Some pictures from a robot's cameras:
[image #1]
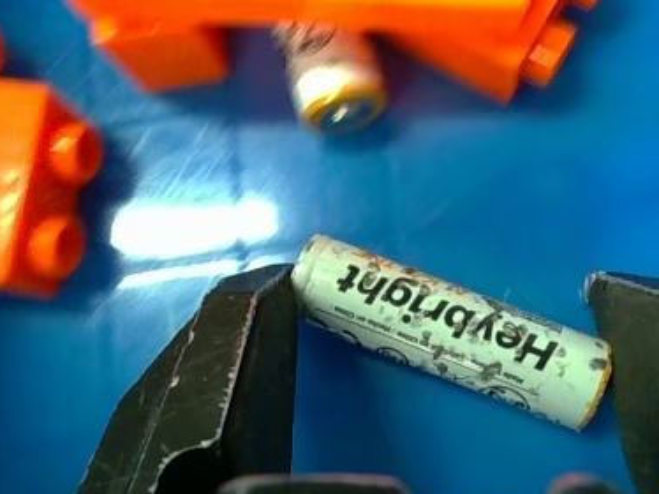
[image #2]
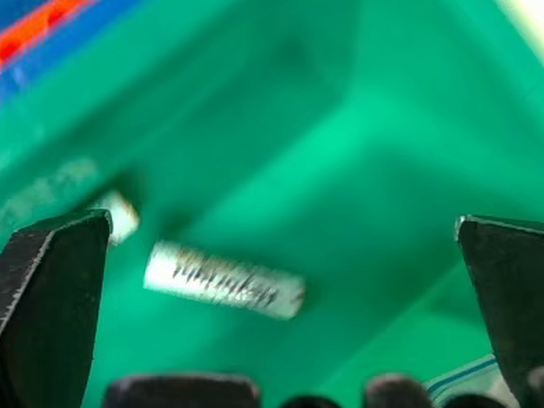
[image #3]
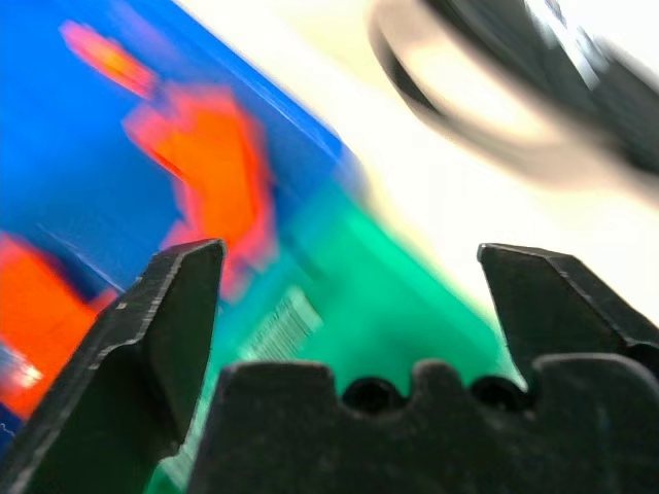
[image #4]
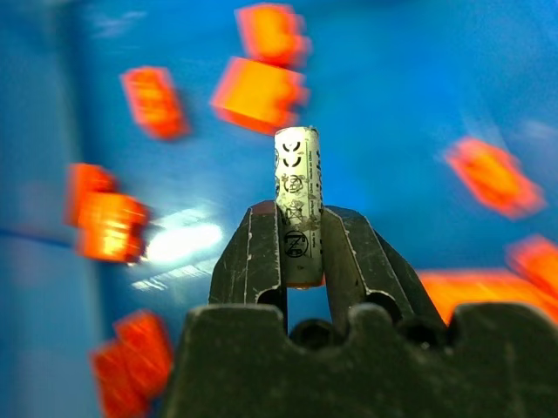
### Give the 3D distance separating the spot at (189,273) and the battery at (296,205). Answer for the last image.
Approx. 0.075 metres.

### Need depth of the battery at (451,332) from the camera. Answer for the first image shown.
Approx. 0.099 metres.

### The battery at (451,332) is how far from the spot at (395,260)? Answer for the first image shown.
Approx. 0.019 metres.

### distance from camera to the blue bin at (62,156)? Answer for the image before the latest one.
Approx. 0.204 metres.

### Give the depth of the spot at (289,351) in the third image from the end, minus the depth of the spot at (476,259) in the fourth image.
0.039 metres.

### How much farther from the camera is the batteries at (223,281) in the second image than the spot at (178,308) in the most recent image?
0.027 metres.

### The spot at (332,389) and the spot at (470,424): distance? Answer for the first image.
Approx. 0.023 metres.

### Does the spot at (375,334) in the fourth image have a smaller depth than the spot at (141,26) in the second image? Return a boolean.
True

